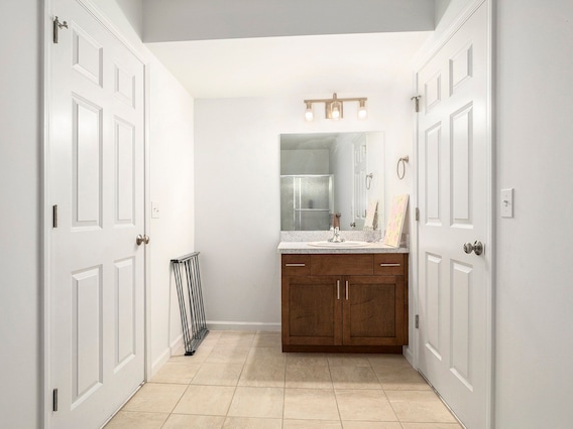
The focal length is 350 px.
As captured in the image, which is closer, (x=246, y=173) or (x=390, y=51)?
(x=390, y=51)

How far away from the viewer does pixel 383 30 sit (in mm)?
2179

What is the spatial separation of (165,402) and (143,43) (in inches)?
87.3

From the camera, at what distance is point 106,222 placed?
1.79 m

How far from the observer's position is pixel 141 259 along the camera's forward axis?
2.20 m

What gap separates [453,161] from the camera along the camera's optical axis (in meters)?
1.96

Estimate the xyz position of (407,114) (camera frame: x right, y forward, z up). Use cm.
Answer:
(91, 270, 76)

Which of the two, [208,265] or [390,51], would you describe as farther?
[208,265]

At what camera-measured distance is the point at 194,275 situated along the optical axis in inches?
125

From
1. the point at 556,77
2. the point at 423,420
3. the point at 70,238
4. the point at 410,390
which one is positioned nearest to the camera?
the point at 556,77

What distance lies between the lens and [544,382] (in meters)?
1.26

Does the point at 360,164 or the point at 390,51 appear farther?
the point at 360,164

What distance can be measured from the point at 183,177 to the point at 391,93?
1996 mm

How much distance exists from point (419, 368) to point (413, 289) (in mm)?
534

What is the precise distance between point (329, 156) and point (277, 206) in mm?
680

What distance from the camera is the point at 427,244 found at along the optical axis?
2344 mm

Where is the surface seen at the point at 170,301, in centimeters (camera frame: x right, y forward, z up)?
(-92, 275, -69)

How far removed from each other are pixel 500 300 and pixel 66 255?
6.12 feet

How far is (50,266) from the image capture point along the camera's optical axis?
138 cm

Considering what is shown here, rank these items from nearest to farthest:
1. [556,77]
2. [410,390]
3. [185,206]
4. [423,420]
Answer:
[556,77]
[423,420]
[410,390]
[185,206]

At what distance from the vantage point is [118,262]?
1.93 metres

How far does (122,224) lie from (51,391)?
88 cm

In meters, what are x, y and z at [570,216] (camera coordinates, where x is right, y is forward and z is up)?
(0.89, 1.15, 0.00)
